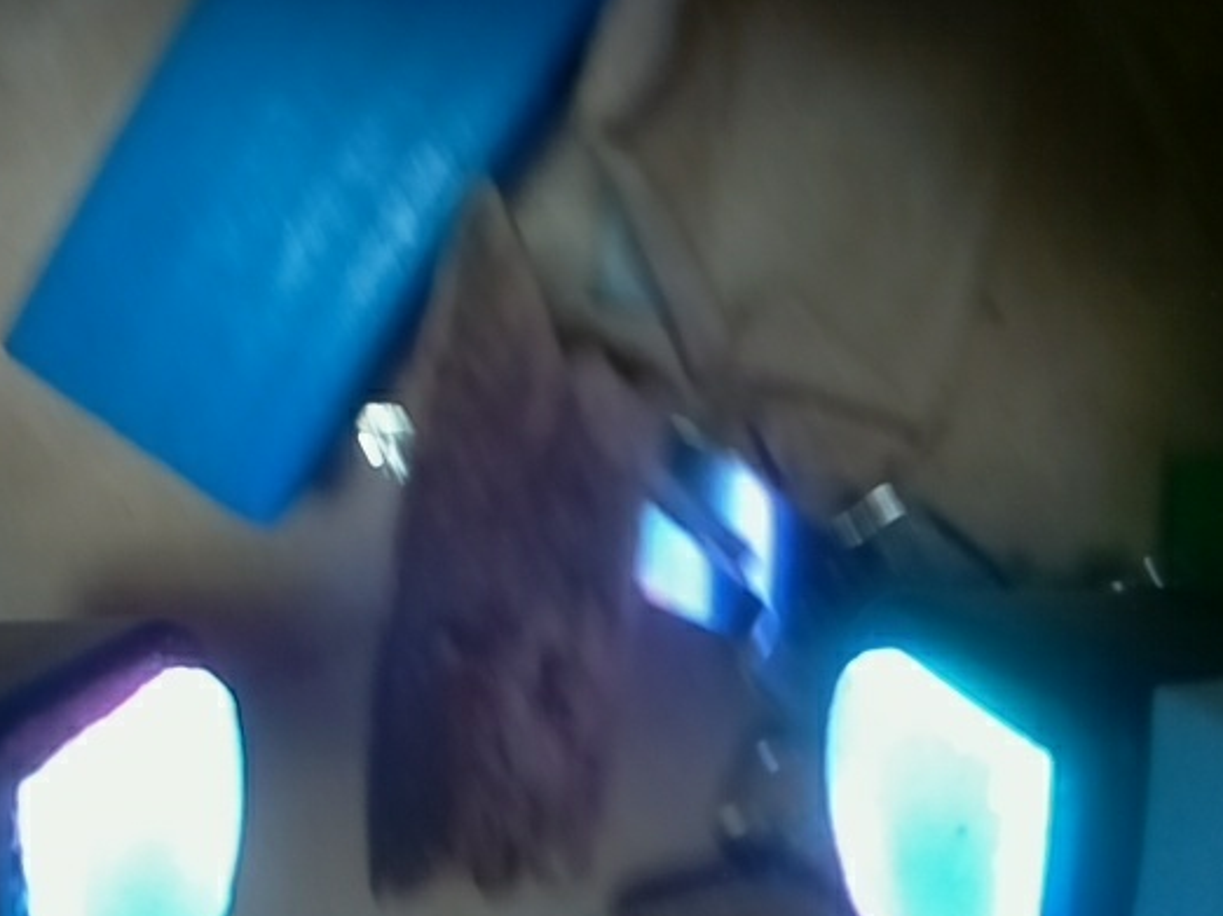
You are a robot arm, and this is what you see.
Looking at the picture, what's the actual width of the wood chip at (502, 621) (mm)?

25 mm

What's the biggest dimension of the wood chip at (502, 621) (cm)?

6 cm

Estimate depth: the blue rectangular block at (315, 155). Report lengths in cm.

7 cm

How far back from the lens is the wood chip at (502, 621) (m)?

0.08 m

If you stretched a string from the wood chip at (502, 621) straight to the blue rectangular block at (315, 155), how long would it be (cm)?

5 cm

